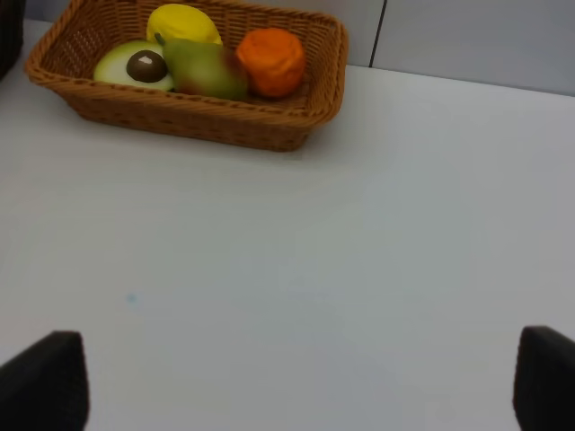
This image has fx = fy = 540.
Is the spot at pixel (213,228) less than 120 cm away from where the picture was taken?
yep
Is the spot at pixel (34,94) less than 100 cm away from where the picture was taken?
yep
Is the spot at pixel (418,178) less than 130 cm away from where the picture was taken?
yep
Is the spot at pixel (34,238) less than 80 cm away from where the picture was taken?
yep
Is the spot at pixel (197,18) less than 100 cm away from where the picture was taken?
yep
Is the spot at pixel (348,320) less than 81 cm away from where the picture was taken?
yep
